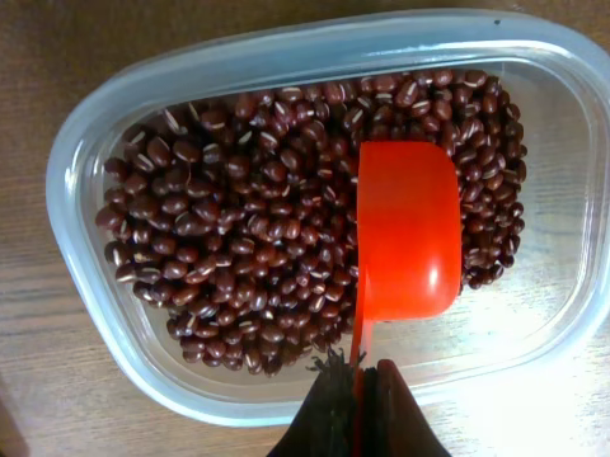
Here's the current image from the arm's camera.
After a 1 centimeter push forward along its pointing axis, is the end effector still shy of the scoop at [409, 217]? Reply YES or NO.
YES.

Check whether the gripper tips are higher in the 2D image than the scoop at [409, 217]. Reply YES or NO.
NO.

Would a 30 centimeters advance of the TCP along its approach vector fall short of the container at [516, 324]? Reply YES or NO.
NO.

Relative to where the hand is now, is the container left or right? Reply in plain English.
Compared with the jaws, the container is off to the right.

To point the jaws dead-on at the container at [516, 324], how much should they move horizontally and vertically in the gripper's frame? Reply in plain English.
To line the gripper up with the container at [516, 324] in its own frame, it should move 8.1 centimeters to the right and 7.1 centimeters down.

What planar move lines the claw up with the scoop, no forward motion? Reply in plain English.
Lining the jaws up with the scoop requires a translation of 1.1 centimeters to the right and 2.8 centimeters up.

